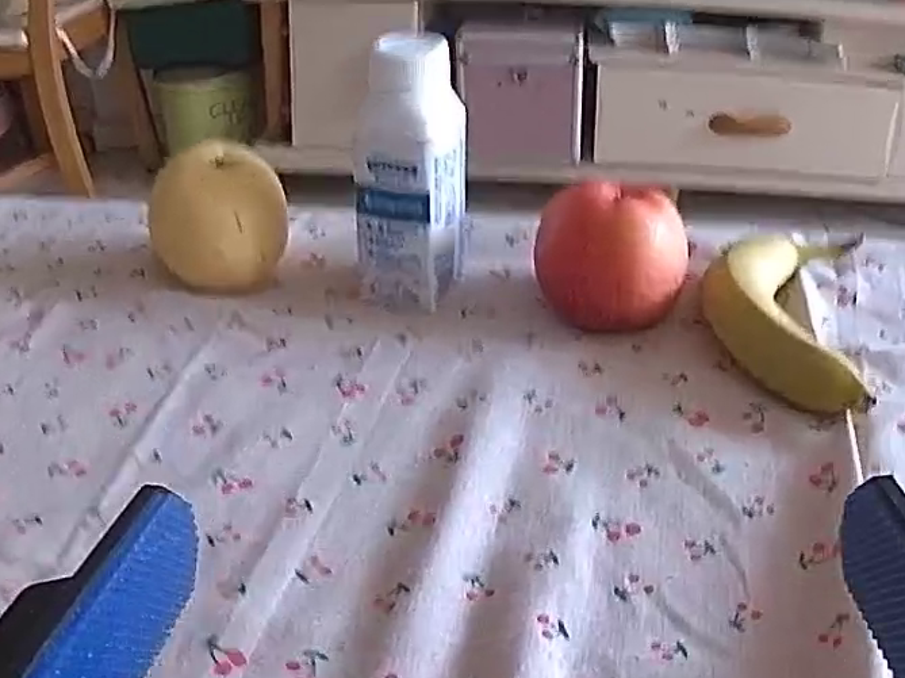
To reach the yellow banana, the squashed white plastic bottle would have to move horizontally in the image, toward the right.
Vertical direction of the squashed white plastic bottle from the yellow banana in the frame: up
